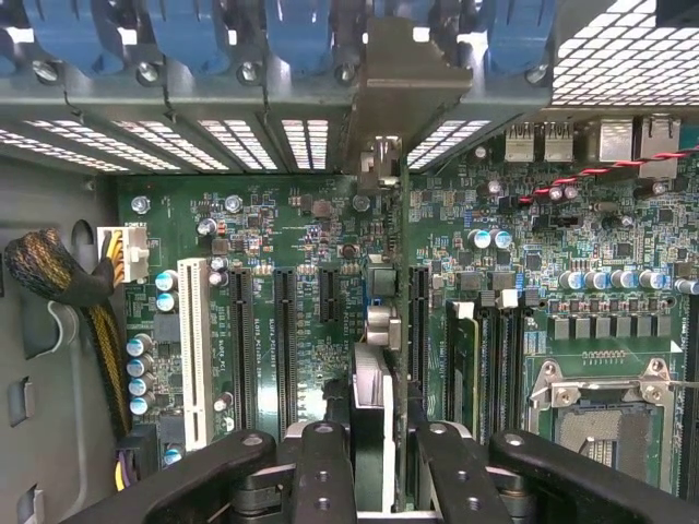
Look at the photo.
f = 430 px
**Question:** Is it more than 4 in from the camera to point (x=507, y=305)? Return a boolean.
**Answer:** true

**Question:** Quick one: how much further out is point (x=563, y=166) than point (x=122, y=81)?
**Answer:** 4.5 in

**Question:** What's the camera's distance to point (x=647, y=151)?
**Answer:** 6.9 in

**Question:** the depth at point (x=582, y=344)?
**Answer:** 8.3 in

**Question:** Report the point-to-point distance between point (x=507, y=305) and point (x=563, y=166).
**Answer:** 2.9 in

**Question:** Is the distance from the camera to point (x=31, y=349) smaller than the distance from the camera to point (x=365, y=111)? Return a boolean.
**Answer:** false

